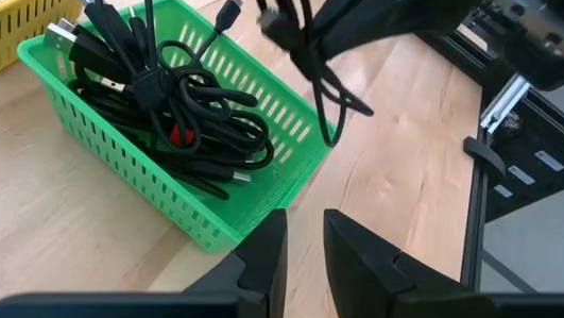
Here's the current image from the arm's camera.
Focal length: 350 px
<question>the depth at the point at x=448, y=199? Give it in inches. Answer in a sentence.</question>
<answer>The camera is separated from the point at x=448, y=199 by 14.1in.</answer>
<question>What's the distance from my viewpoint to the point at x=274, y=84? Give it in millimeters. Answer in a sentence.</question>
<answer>The distance from the camera to the point at x=274, y=84 is 235mm.</answer>
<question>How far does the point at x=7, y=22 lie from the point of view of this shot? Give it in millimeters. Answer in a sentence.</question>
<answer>From where the picture was taken, the point at x=7, y=22 is about 192mm away.</answer>
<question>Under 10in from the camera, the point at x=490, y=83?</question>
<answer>No</answer>
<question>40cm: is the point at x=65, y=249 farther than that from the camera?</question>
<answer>No</answer>
